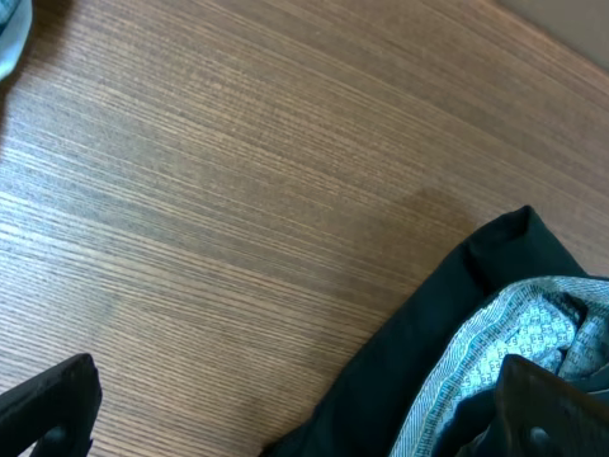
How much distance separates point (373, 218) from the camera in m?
0.253

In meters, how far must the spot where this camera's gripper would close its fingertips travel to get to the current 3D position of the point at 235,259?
0.138

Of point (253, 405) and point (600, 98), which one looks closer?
point (253, 405)

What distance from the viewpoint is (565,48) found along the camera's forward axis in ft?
1.020

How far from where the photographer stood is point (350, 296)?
243mm

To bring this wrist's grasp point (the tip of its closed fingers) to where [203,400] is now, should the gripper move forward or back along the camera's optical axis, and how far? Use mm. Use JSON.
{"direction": "forward", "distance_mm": 119}

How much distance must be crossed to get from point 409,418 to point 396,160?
6.08 inches

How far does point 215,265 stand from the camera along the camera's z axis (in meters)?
0.224

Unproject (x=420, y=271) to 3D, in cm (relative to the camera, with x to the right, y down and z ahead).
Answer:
(7.2, 2.6, 25.7)

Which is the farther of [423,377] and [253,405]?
[423,377]

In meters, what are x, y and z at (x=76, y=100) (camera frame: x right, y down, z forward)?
(-0.120, -0.067, 0.216)

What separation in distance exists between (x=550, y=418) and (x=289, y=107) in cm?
20.9

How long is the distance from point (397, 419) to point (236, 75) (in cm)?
22.2

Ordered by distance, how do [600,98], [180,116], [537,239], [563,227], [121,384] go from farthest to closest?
[600,98] → [563,227] → [537,239] → [180,116] → [121,384]

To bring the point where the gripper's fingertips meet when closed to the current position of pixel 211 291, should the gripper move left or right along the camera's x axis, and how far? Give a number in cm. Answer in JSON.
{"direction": "left", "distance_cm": 4.9}

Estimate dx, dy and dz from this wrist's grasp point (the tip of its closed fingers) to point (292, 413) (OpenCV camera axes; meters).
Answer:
(-0.005, 0.067, 0.130)

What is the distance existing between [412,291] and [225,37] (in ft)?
0.621

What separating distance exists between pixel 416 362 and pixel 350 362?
41 mm

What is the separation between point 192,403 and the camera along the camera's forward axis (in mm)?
212

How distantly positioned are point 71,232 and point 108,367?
0.230 feet

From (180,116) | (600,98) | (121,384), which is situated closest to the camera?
(121,384)

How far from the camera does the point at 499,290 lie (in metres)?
0.247

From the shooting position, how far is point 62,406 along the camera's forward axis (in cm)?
8.1

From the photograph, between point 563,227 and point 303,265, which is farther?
point 563,227

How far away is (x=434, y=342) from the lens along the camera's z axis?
249 millimetres

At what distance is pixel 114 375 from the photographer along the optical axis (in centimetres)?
20.4

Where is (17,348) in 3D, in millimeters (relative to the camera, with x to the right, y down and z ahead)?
(-138, 57, 194)
